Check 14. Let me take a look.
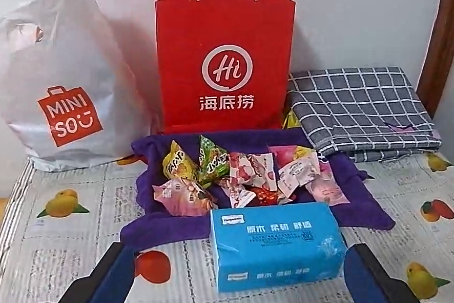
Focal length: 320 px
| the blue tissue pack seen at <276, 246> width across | 98 mm |
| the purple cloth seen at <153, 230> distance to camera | 388 mm |
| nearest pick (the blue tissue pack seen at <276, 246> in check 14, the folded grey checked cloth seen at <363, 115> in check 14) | the blue tissue pack |
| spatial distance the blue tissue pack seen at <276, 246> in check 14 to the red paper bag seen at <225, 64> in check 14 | 305 mm |
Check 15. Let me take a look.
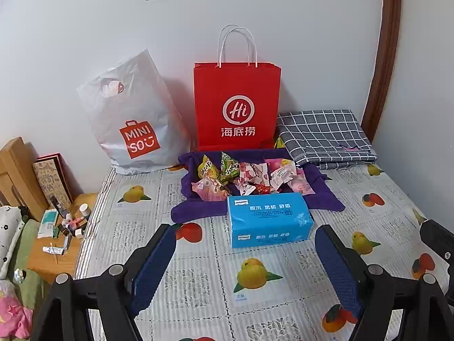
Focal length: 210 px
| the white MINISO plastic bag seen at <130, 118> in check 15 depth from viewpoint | 437 mm |
